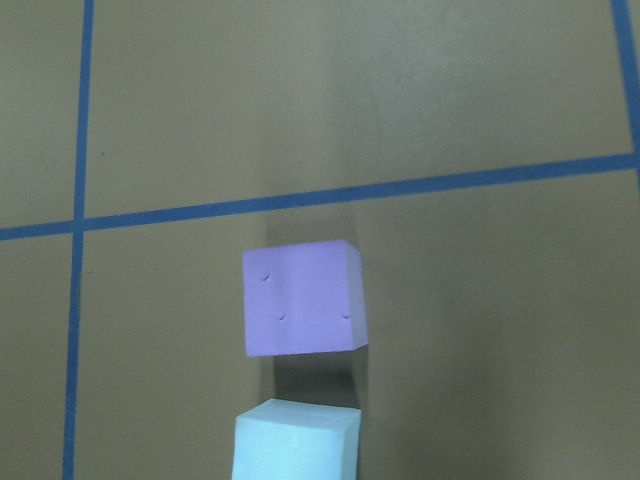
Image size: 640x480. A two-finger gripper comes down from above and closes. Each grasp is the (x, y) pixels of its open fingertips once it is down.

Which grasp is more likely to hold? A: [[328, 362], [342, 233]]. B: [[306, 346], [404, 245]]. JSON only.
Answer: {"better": "A", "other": "finger_hits_object"}

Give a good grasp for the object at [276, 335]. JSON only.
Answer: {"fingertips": [[317, 239], [329, 359]]}

